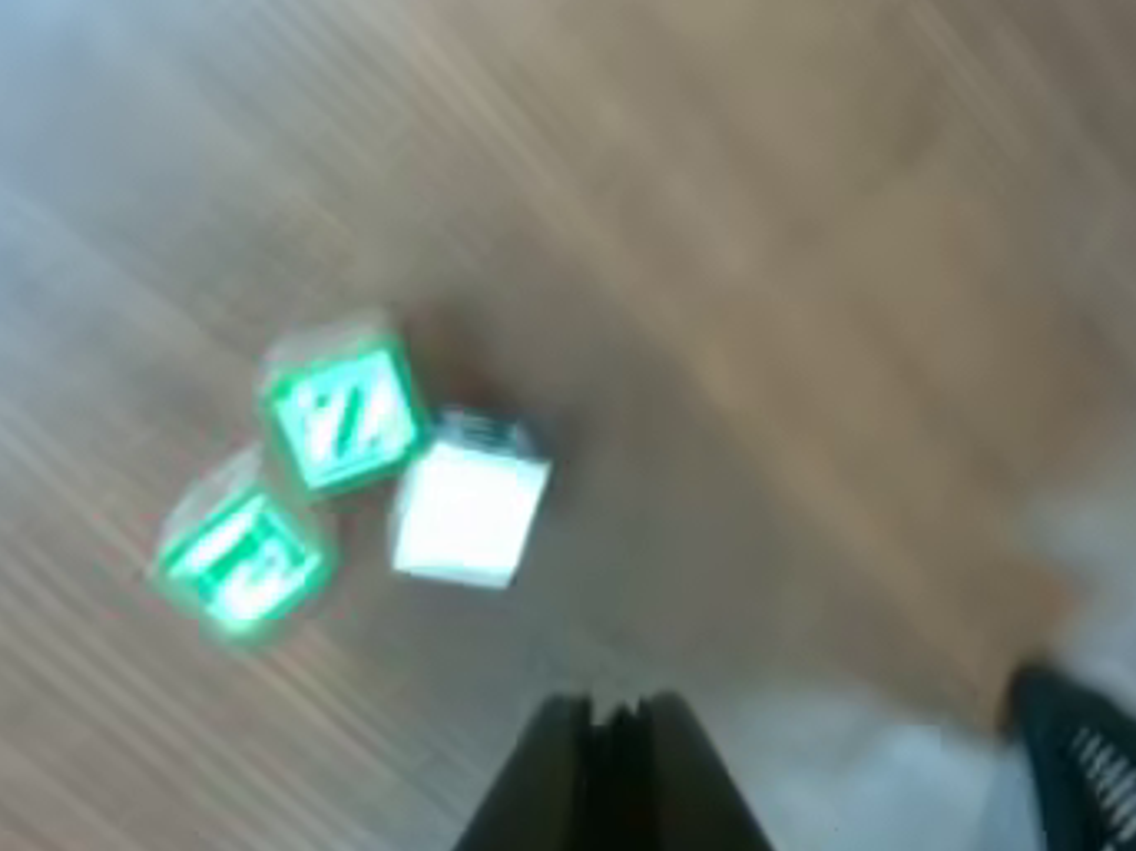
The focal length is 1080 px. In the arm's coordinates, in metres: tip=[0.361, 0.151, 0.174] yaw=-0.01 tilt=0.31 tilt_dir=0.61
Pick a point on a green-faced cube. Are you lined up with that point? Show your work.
Green-faced cube: pixel (339, 389)
Where the gripper would land: (429, 301)
Gap right in the picture ≈ -0.023 m
Gap up in the picture ≈ -0.013 m
Picture right, in the arm's axes = (cos(yaw), sin(yaw)) = (cos(-0.01), sin(-0.01)) = (1.000, -0.010)
Picture up, in the arm's axes = (-sin(yaw), cos(yaw)) = (0.010, 1.000)
Move = gap right × picture right + gap up × picture up = -0.023 × (1.000, -0.010) + (-0.013) × (0.010, 1.000) = (-0.023, -0.013) m
New position = tip + move = (0.361, 0.151) + (-0.023, -0.013) = (0.338, 0.138) m
Length of the move = √((-0.023)² + (-0.013)²) = 0.026 m
Lined up (within 0.02 m)? 0.026 ≥ 0.02, so no
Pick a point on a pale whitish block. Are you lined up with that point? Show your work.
Pale whitish block: pixel (471, 488)
Where the gripper would land: (429, 301)
Gap right in the picture ≈ 0.006 m
Gap up in the picture ≈ -0.039 m
Picture right, in the arm's axes = (cos(yaw), sin(yaw)) = (cos(-0.01), sin(-0.01)) = (1.000, -0.010)
Picture up, in the arm's axes = (-sin(yaw), cos(yaw)) = (0.010, 1.000)
Move = gap right × picture right + gap up × picture up = 0.006 × (1.000, -0.010) + (-0.039) × (0.010, 1.000) = (0.006, -0.039) m
New position = tip + move = (0.361, 0.151) + (0.006, -0.039) = (0.367, 0.112) m
Length of the move = √(0.006² + (-0.039)²) = 0.039 m
Lined up (within 0.02 m)? 0.039 ≥ 0.02, so no
